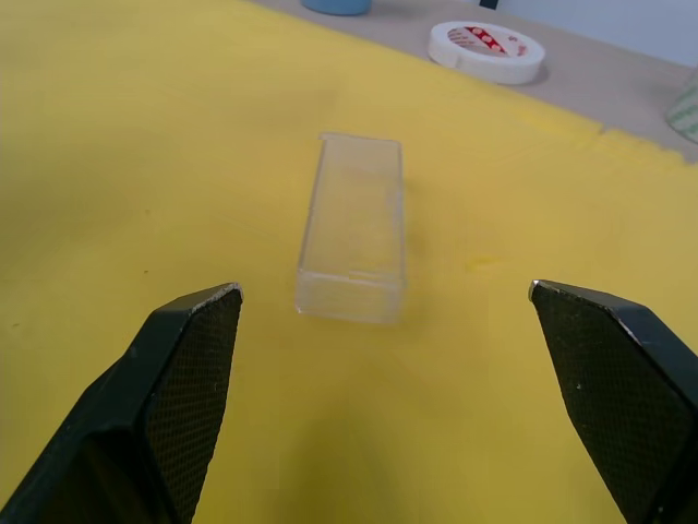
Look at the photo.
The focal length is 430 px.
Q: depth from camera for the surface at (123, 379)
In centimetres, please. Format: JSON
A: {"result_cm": 6.1}
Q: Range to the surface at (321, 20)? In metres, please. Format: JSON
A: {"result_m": 0.406}
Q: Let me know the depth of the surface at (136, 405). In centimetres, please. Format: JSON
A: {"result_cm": 5.7}
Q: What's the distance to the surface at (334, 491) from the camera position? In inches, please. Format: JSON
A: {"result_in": 4.0}
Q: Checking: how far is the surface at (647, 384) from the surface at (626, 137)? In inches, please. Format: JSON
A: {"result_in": 9.7}
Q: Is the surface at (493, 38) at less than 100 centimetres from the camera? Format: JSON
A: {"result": true}
